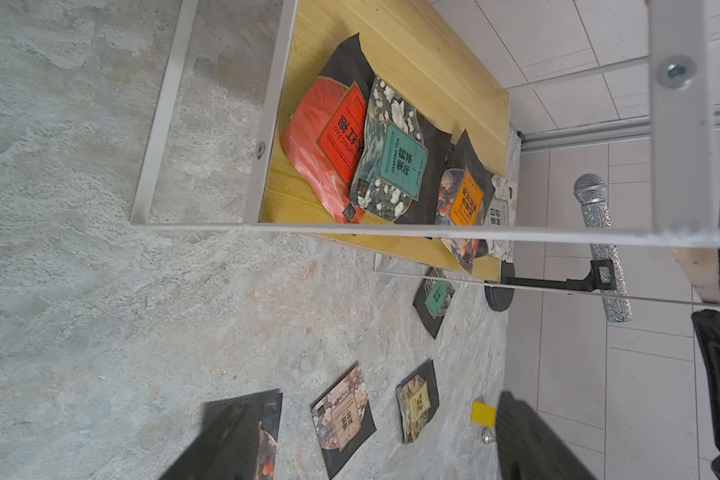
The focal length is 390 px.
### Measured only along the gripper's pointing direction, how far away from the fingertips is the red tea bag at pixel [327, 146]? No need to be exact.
14 cm.

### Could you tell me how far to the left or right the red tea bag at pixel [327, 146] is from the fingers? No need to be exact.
Left: 3 cm.

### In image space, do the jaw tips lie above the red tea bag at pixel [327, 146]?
No.

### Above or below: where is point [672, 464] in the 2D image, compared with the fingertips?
Below.

